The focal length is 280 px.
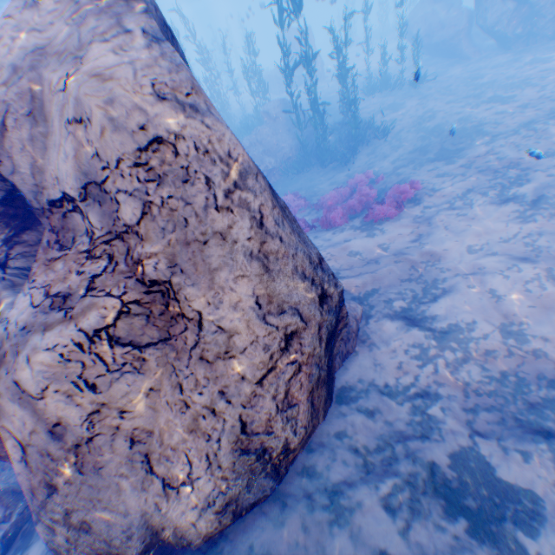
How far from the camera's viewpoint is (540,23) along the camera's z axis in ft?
53.4

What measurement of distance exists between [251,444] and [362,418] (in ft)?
7.37

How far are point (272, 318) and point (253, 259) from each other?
644 mm

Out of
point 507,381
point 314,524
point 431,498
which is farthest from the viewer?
point 507,381

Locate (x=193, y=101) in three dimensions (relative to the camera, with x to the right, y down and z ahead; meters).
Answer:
(-0.79, -1.65, 2.61)

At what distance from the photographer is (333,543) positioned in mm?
3107

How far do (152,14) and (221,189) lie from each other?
2114mm

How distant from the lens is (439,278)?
687cm

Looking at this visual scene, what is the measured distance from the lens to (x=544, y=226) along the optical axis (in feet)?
23.2

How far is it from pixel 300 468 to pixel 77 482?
2.59m

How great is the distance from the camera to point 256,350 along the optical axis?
2.84m

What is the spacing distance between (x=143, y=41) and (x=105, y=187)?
150 cm

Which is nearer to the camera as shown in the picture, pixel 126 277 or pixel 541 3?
pixel 126 277

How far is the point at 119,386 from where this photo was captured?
2855 mm

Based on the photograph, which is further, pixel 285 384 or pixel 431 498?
pixel 431 498

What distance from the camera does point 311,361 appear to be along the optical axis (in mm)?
3154

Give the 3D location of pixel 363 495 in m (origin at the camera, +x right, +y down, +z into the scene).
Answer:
(1.09, 2.76, 3.51)

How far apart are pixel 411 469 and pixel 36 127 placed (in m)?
6.30

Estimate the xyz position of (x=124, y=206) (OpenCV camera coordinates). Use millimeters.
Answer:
(-1558, -719, 2824)

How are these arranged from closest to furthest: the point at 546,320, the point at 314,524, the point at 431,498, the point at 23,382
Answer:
the point at 23,382 < the point at 314,524 < the point at 431,498 < the point at 546,320

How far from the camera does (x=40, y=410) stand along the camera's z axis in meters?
2.72

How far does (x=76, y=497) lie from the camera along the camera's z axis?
2988mm

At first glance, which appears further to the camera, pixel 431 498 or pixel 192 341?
pixel 431 498
